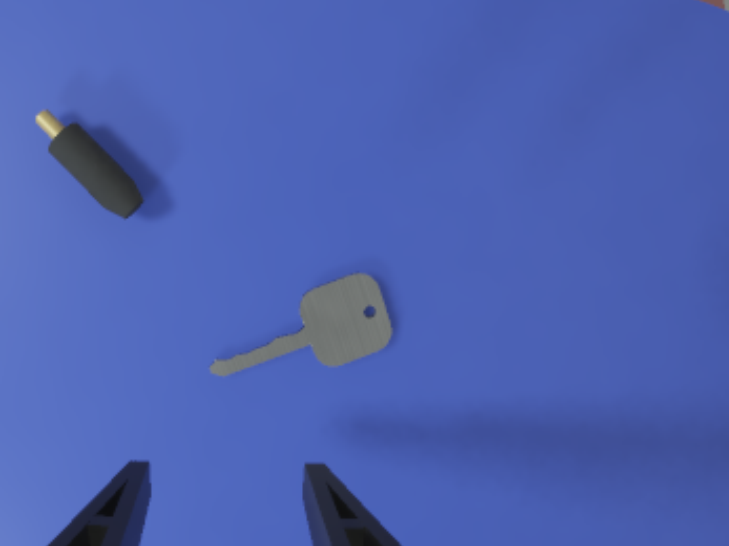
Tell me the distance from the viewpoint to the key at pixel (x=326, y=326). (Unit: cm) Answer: 16.6cm
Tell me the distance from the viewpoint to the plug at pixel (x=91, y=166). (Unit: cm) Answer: 13.6cm
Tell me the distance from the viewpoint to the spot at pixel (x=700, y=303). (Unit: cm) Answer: 20.6cm
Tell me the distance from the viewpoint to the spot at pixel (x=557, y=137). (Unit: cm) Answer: 18.1cm
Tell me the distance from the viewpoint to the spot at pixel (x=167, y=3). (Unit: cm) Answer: 14.6cm
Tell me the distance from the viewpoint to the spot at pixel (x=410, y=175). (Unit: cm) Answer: 17.0cm
